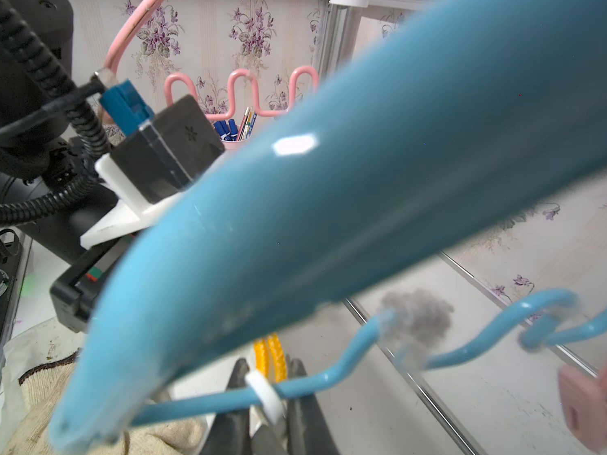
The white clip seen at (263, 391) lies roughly 0.7 inches from the fingertips.
